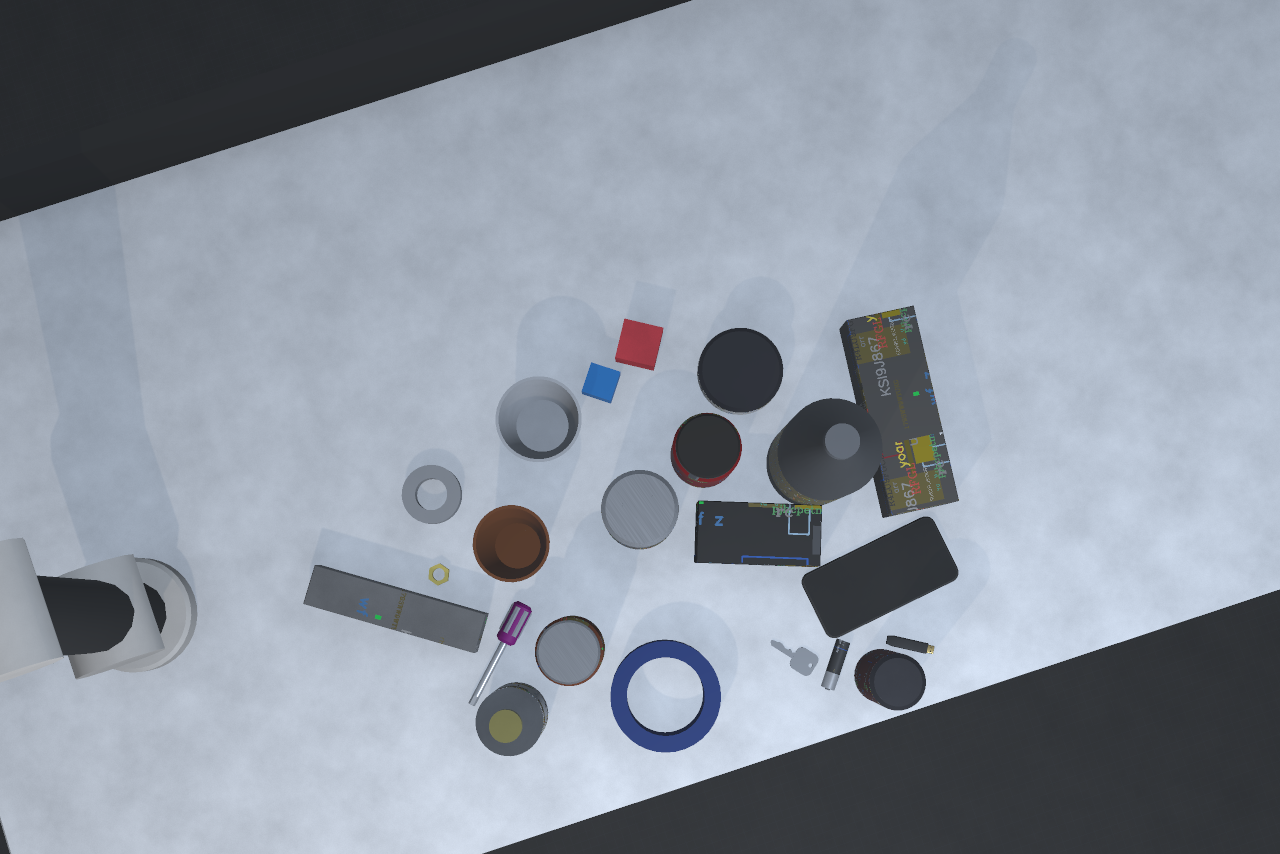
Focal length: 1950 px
Relative to the camera, the can at pixel (890, 679) sits at a depth of 6.0 ft.
The 3D distance between the can at pixel (890, 679) and the bottle at pixel (824, 453) comes to 0.9 ft.
From the look of it, the bottle at pixel (824, 453) is 5.5 ft from the camera.
Point (1259, 629) lies at roughly 9.3 ft from the camera.
Point (533, 537) sits 6.4 ft from the camera.
As the crow flies, point (1259, 629) to point (415, 63) is 5.2 ft.
The distance of point (294, 309) from point (534, 392) is about 0.9 ft.
